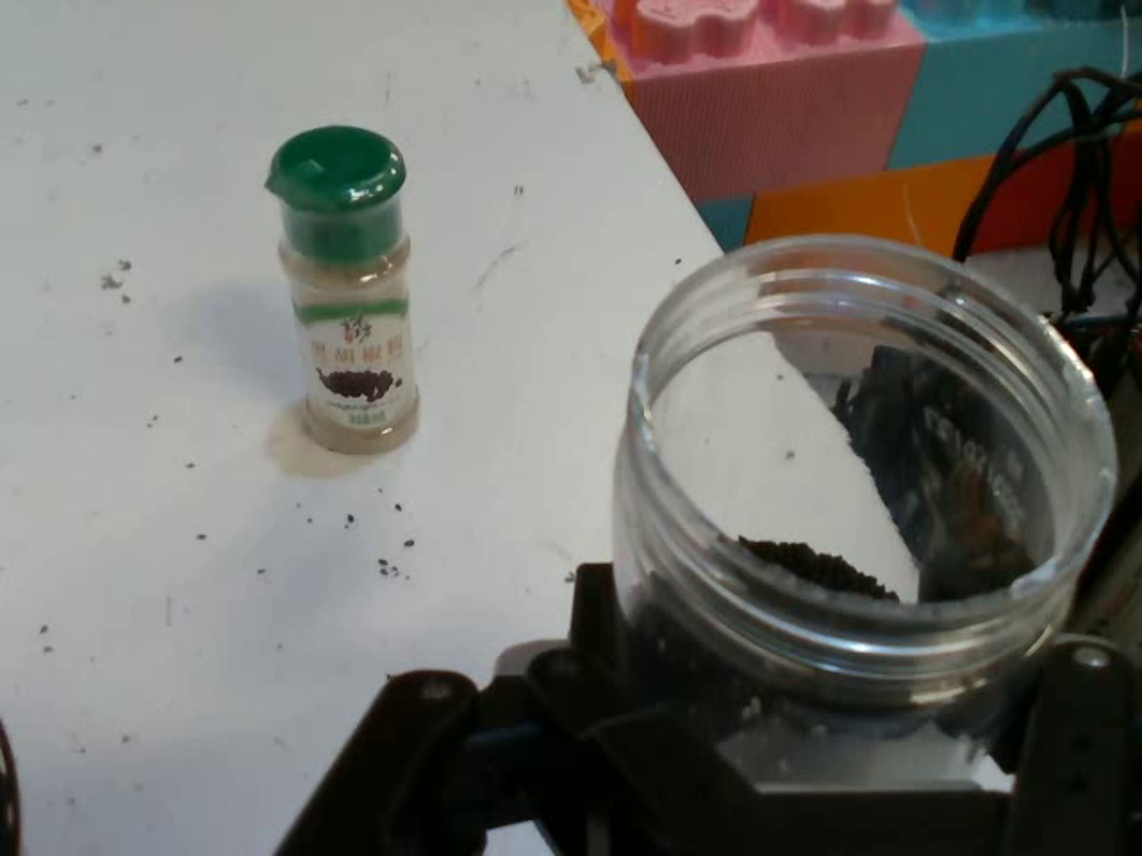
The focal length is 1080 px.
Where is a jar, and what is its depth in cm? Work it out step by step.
Position in the image: (334, 177)
Opposite edges: (292, 293), (408, 286)
Apparent size = sqrt((408 - 292)**2 + (293 - 286)**2) = 116 px
Real size ~ 3.3 cm
Distance from the camera = focal length * real size / apparent size = 1080 * 3.3 / 116 = 30.7 cm
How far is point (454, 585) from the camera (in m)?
0.327
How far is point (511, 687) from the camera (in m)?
0.143
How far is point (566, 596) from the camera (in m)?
0.325
